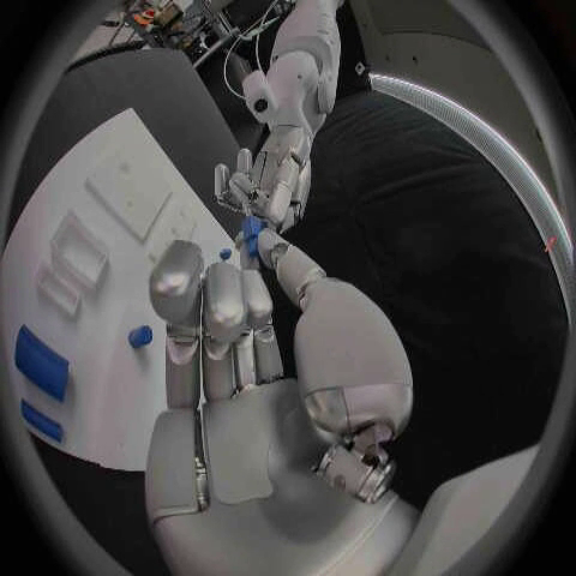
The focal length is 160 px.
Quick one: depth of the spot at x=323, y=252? Roughly 852 millimetres.
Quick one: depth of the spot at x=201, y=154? Roughly 337 millimetres.
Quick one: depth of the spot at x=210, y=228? Roughly 332 millimetres.
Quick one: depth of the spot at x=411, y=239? Roughly 641 millimetres.
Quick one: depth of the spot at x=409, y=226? Roughly 664 millimetres.
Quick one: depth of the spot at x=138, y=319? Roughly 152 millimetres.
